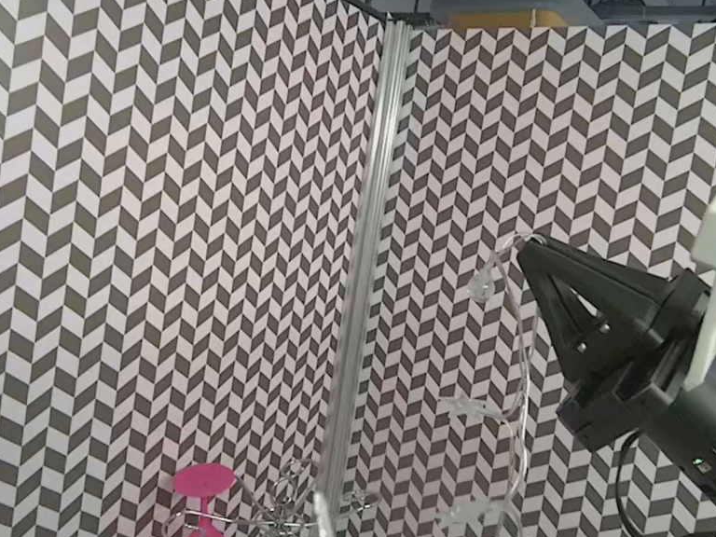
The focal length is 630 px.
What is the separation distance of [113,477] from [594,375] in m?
0.56

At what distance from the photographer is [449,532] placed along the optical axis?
931 millimetres

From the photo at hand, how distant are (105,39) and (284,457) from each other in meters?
0.62

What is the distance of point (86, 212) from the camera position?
0.61m

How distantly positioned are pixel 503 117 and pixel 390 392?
0.42m

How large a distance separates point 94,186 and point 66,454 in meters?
0.27

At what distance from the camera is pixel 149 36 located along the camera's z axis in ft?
2.07

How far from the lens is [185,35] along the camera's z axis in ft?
2.19

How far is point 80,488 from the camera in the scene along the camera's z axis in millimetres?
675

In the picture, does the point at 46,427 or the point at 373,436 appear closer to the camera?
the point at 46,427

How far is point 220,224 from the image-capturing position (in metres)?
0.76

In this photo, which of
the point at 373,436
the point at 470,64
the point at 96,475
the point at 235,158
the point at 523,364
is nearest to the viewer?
the point at 96,475

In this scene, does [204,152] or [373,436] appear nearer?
[204,152]

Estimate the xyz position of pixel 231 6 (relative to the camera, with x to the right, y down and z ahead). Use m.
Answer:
(-0.148, -0.289, 0.710)

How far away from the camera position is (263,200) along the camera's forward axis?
2.678ft

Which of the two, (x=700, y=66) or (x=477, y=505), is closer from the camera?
(x=700, y=66)

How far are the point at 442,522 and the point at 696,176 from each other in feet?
1.80

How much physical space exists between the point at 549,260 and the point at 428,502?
66.2 cm

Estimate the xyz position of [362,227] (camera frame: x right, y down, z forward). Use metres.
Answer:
(0.007, -0.062, 0.994)

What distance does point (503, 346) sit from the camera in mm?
885

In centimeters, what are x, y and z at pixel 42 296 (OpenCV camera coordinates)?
(-31.0, 2.6, 59.6)

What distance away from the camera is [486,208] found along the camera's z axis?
2.933 feet

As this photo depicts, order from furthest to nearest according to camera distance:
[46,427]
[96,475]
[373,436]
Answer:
[373,436], [96,475], [46,427]
